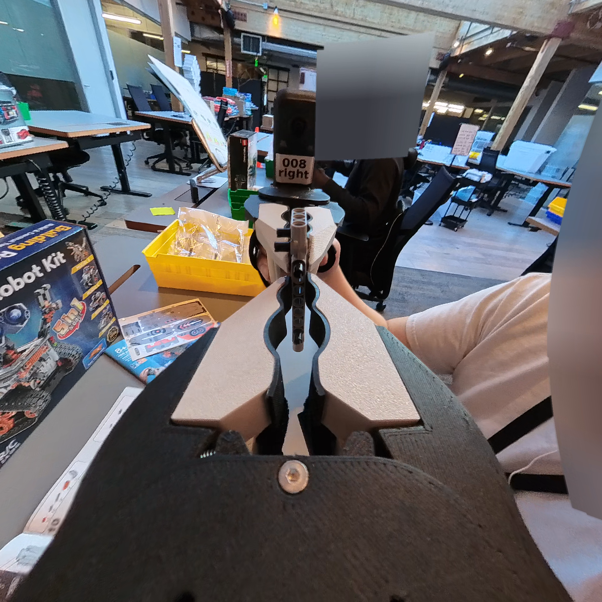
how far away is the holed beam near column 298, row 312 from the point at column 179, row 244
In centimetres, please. roughly 61.2 centimetres
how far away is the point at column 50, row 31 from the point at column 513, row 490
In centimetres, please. roughly 710.7 centimetres
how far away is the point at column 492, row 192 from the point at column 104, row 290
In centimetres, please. roughly 625.4 centimetres
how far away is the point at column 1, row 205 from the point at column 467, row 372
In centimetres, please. roughly 367.5 centimetres
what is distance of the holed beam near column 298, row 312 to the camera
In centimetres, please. It's roughly 14.4 centimetres from the lens.
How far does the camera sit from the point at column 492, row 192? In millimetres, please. Somewhere near 4805 millimetres.
